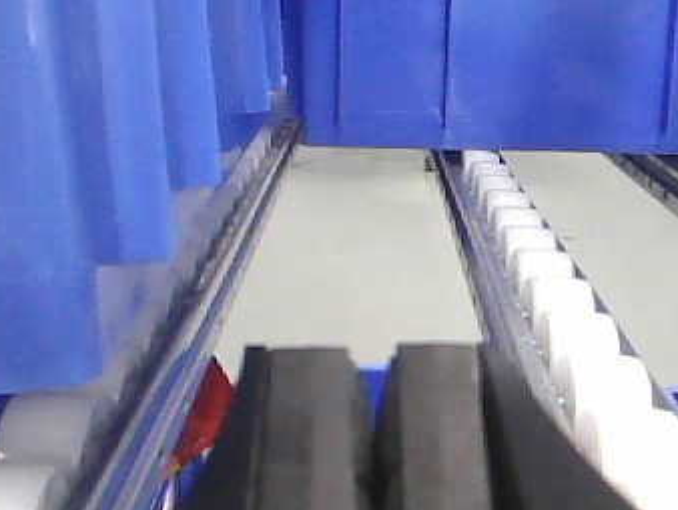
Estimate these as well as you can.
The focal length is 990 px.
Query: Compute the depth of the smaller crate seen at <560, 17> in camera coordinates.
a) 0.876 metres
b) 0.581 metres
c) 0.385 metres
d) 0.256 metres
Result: b
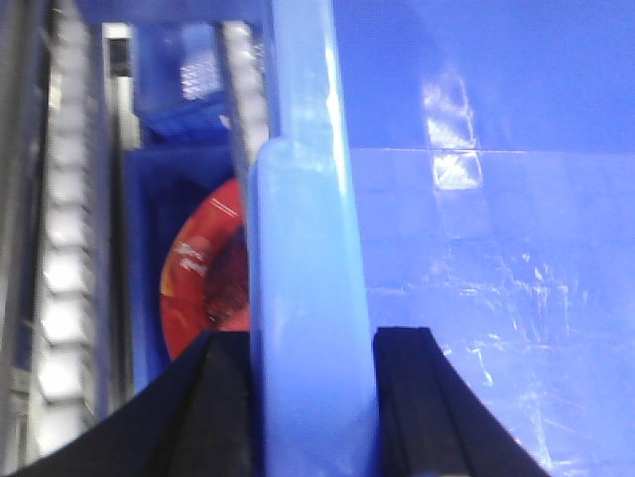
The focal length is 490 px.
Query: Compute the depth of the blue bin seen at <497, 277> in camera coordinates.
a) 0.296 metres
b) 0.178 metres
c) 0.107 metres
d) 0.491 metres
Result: a
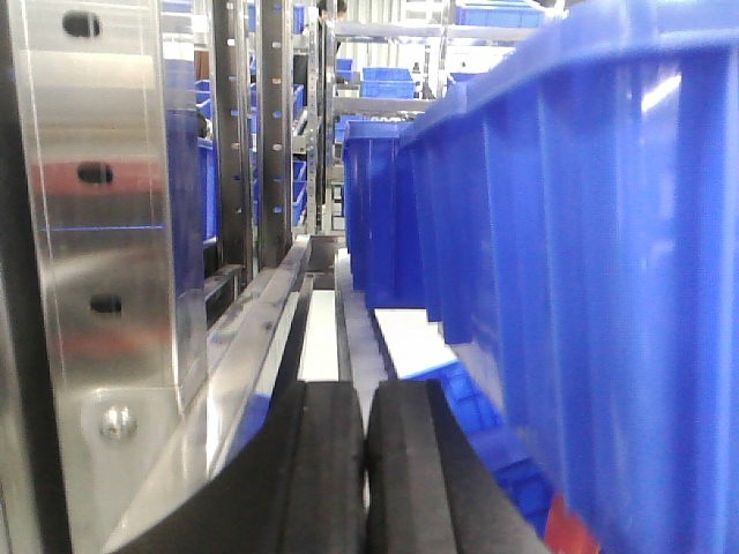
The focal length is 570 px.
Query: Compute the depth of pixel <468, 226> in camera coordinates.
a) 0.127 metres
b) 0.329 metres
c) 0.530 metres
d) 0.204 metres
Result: b
